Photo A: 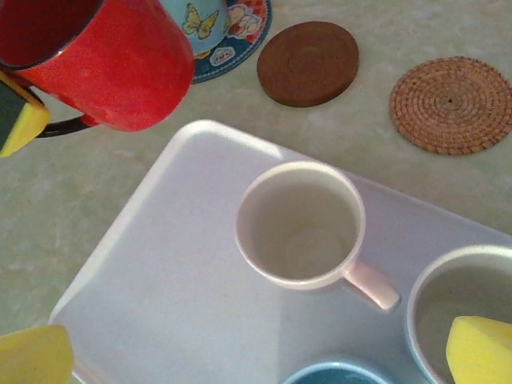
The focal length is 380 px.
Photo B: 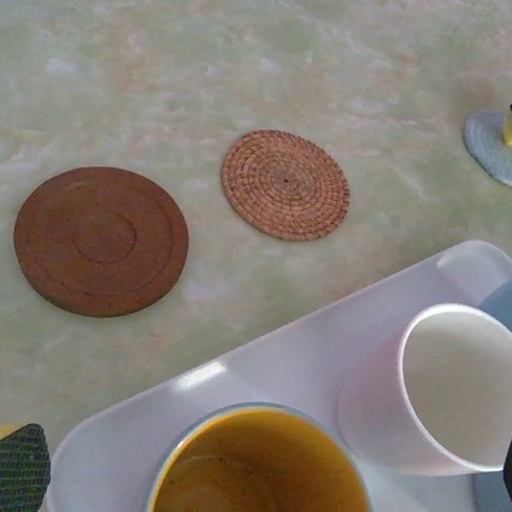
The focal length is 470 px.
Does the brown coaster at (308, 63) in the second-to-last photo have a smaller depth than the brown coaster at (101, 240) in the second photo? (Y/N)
N.
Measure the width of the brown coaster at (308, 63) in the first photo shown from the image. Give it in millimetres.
109 mm.
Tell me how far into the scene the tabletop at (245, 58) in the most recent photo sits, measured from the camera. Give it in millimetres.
443 mm.
